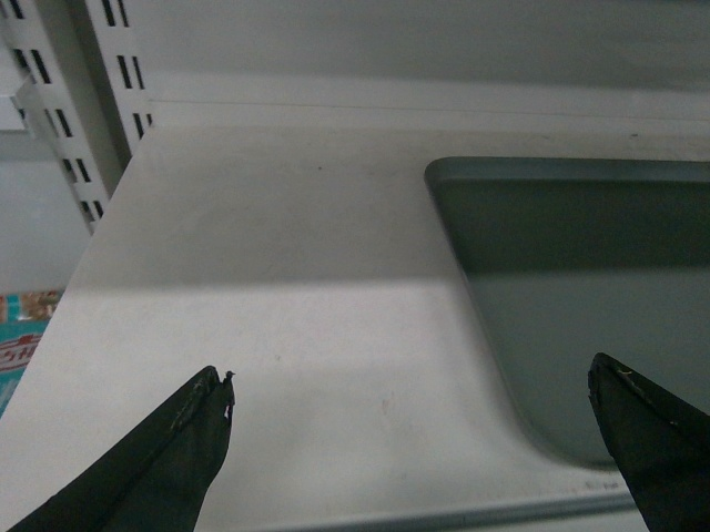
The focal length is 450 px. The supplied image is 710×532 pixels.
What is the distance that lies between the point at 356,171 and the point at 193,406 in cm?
31.0

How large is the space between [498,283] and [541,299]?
0.027m

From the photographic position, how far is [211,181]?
1.137 ft

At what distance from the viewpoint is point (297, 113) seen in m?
0.413

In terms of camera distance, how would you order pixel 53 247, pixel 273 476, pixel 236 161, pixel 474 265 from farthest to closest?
1. pixel 53 247
2. pixel 236 161
3. pixel 474 265
4. pixel 273 476

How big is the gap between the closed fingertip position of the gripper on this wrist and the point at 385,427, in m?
0.118

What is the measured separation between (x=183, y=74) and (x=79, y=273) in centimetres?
20.4

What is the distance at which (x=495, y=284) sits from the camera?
0.278 meters

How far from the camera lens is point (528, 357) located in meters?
0.238

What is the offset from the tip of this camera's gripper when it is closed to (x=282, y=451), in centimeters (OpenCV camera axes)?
(-4.3, 5.6, 9.6)

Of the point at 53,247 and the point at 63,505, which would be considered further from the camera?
the point at 53,247

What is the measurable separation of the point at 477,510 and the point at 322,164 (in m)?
0.282

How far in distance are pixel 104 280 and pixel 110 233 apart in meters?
0.046

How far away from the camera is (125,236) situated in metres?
0.294

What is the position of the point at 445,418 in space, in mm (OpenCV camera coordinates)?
(40, 69, 213)

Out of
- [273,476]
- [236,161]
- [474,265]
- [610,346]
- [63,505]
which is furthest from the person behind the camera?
[236,161]

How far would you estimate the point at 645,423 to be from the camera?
0.272 ft

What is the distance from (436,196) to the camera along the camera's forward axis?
344mm

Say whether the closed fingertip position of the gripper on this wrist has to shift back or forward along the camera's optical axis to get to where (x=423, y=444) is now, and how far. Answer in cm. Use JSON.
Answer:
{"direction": "forward", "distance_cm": 10.2}

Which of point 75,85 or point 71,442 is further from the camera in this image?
point 75,85

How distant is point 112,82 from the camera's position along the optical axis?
378 millimetres

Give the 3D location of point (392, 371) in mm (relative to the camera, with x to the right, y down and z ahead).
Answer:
(16, 51, 230)

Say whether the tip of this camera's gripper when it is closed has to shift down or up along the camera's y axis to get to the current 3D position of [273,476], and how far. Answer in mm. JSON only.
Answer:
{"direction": "down", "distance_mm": 63}

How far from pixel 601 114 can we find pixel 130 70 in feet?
1.464

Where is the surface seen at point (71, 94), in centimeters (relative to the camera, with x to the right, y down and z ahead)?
(-25.2, -15.6, 38.9)

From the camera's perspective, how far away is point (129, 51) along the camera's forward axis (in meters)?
0.363

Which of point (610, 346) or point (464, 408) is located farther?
point (610, 346)
